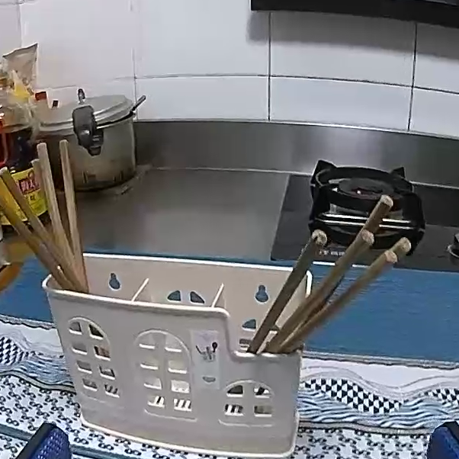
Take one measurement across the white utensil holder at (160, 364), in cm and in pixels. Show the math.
Real span: about 15.3 cm
Edges: (164, 445), (177, 259)
Span in pixels = sqrt((177 - 164)^2 + (445 - 259)^2) = 186 px
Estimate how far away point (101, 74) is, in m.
1.028
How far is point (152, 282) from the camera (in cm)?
36.7
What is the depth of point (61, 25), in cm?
96.5
